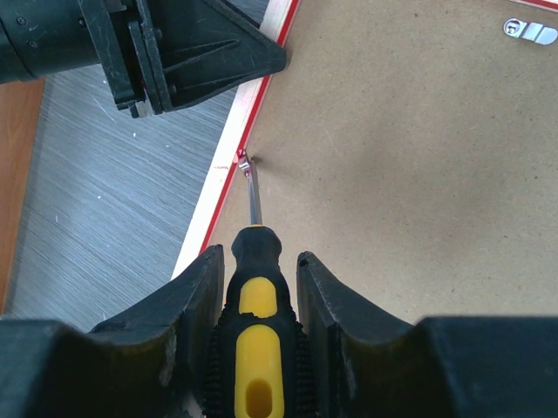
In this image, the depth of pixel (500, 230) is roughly 20.1 cm.
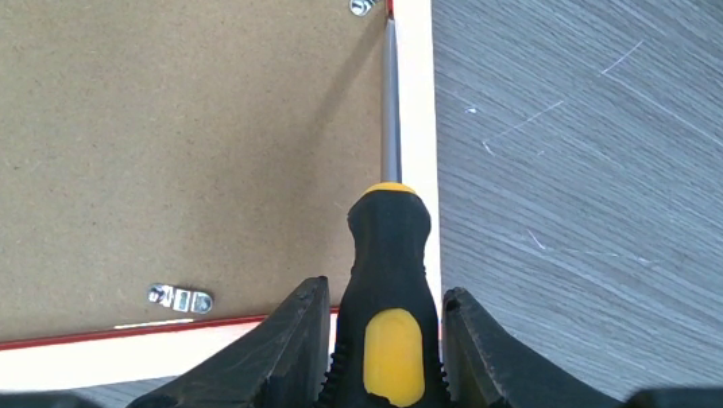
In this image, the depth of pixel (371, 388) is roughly 10.9 cm.
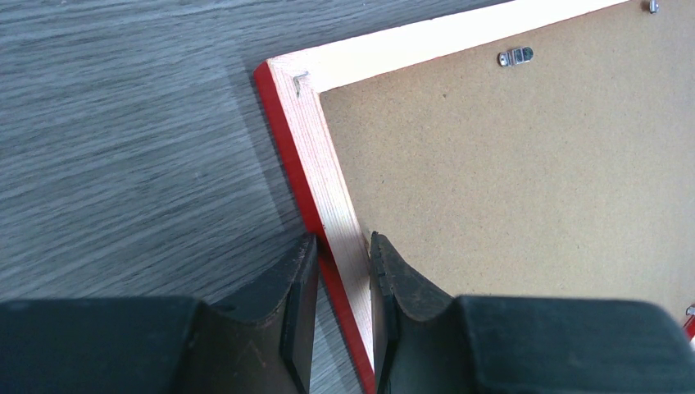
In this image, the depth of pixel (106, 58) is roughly 11.2 cm.
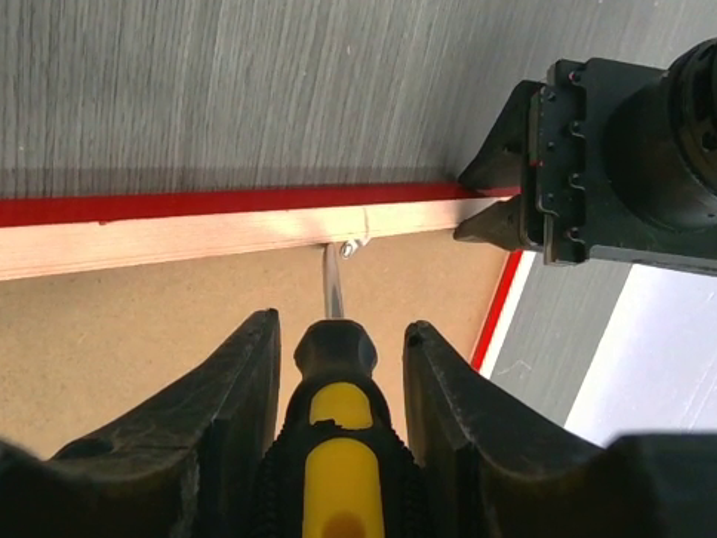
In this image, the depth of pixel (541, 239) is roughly 24.3 cm.
